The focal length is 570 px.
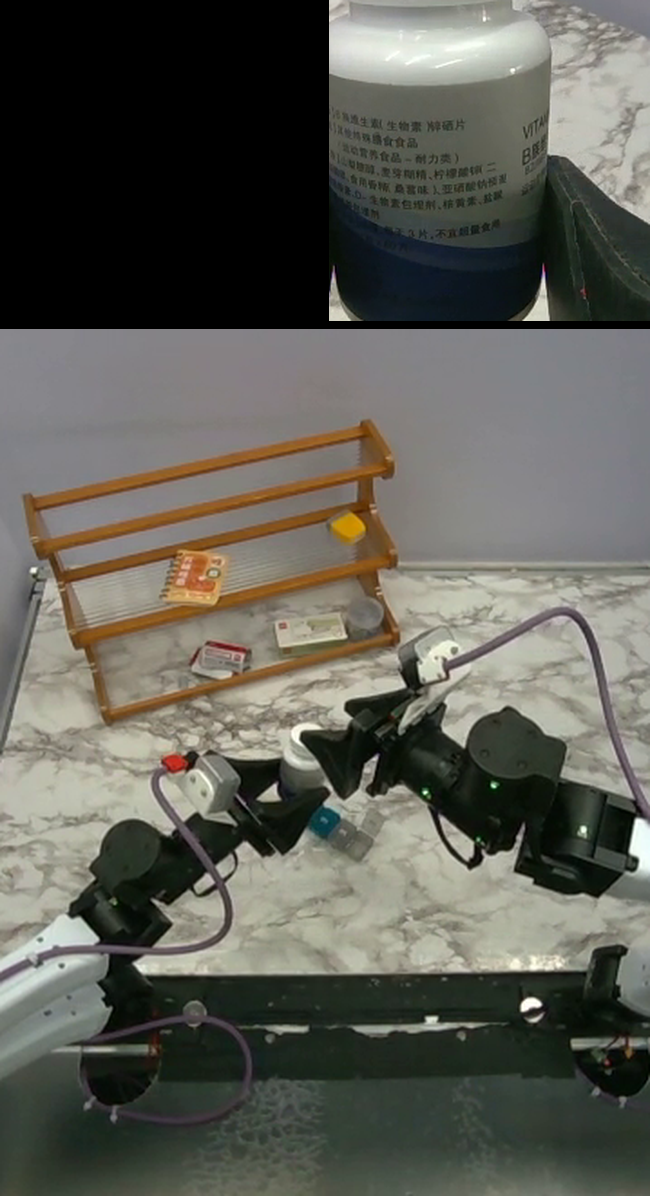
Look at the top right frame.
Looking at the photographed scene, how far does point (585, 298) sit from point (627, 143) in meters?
0.502

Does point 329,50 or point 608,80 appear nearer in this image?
point 329,50

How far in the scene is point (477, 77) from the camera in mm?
99

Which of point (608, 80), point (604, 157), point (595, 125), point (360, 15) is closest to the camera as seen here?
point (360, 15)

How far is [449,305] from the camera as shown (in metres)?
0.118

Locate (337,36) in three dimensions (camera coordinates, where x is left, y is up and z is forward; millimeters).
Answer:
(29, 23, 105)

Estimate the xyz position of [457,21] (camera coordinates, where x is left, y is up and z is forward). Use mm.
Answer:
(6, 25, 101)

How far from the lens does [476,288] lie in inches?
4.64

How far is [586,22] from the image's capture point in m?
0.766

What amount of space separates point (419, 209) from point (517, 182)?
2.0 cm

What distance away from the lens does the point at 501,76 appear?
10.1 cm

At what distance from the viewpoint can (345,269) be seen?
0.125 metres

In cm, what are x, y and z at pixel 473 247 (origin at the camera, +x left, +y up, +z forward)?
(0.3, -1.7, 11.4)

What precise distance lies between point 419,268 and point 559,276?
0.030m

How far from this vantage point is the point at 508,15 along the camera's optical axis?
107 mm

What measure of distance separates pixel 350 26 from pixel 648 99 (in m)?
0.582

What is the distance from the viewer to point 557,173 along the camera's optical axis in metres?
0.131

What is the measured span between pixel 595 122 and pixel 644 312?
544 mm

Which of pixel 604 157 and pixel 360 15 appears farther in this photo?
pixel 604 157

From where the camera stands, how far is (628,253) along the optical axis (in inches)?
3.40

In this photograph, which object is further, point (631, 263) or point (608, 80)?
point (608, 80)

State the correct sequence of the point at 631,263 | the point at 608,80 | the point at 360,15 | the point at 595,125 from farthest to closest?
1. the point at 608,80
2. the point at 595,125
3. the point at 360,15
4. the point at 631,263
